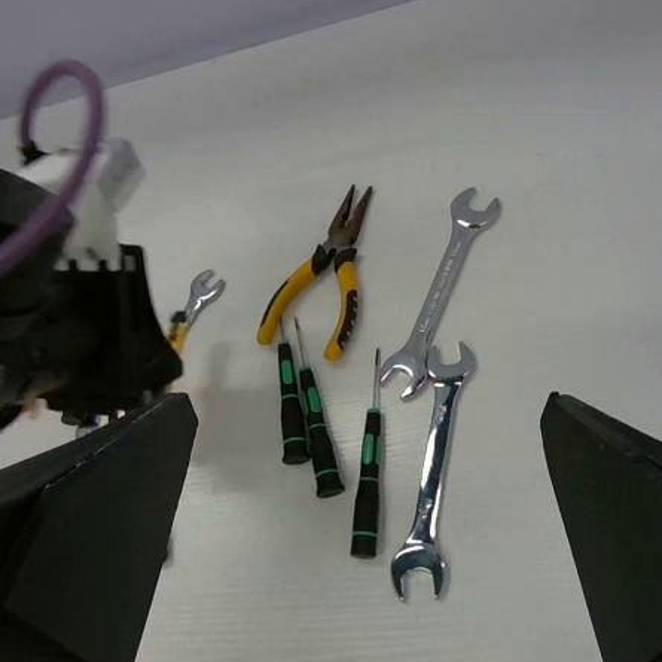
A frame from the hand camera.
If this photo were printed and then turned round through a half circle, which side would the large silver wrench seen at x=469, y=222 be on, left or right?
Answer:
left
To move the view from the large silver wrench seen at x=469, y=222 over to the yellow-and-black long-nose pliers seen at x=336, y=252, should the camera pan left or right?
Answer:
left
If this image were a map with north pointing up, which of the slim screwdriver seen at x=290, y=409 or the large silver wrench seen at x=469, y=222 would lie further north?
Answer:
the large silver wrench
